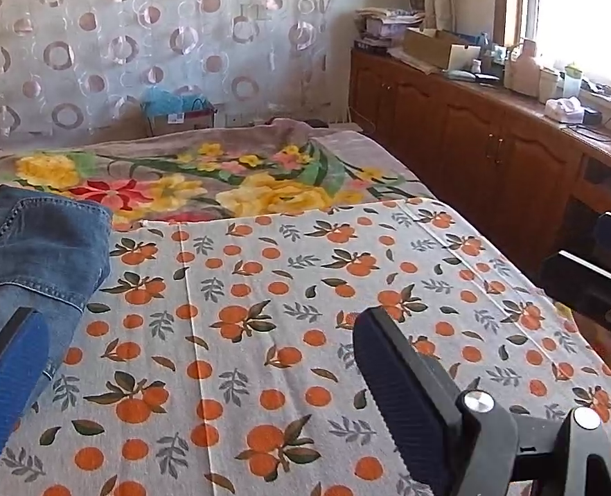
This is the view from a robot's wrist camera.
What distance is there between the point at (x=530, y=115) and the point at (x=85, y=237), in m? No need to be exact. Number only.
1.47
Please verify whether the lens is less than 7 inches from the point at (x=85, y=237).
No.
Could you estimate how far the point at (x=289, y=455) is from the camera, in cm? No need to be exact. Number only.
28
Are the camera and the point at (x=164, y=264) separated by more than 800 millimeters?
No.
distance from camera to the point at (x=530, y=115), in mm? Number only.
1325
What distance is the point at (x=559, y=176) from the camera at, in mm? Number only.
1265
